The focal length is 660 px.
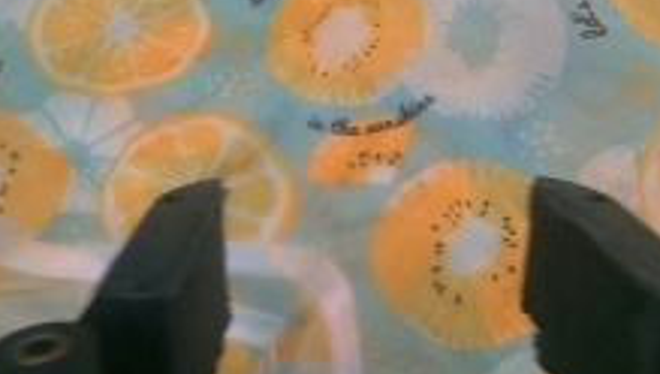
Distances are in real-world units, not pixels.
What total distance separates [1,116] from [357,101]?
0.101 meters

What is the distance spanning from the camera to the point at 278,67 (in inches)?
7.40

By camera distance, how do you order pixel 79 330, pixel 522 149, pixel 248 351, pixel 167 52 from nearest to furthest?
1. pixel 79 330
2. pixel 248 351
3. pixel 522 149
4. pixel 167 52

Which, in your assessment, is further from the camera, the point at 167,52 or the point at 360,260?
the point at 167,52

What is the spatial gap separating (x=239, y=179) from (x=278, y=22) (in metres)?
0.053

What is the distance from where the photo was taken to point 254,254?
162 mm

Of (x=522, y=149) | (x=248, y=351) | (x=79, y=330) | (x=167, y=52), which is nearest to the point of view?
(x=79, y=330)

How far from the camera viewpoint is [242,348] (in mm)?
147

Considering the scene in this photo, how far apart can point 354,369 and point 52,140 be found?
103 millimetres

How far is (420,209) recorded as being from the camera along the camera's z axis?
165mm

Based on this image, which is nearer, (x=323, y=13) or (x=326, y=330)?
(x=326, y=330)

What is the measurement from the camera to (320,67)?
187 mm

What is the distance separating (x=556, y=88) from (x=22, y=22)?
157 millimetres

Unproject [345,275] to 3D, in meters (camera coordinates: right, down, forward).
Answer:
(0.004, 0.021, 0.158)

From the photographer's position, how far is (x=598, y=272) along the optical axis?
8.1 centimetres

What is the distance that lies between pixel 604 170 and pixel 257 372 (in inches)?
3.88

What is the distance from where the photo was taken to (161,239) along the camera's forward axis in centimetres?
8.4

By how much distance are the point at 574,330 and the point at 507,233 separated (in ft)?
0.242

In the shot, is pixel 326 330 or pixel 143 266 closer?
pixel 143 266

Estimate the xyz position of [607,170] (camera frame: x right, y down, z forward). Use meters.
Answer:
(0.070, -0.004, 0.166)

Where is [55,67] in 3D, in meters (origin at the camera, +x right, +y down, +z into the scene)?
(-0.080, -0.035, 0.190)

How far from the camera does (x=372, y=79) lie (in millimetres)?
183

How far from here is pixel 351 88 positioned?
0.183 m
